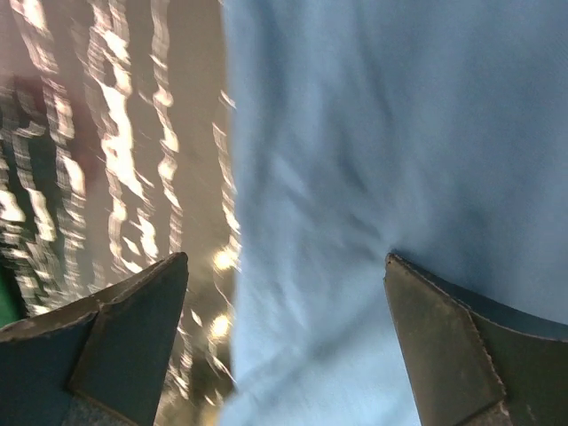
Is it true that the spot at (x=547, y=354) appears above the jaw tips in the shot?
no
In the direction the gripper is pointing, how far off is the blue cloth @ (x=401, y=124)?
about 0.027 metres
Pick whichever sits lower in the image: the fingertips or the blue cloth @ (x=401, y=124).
the fingertips
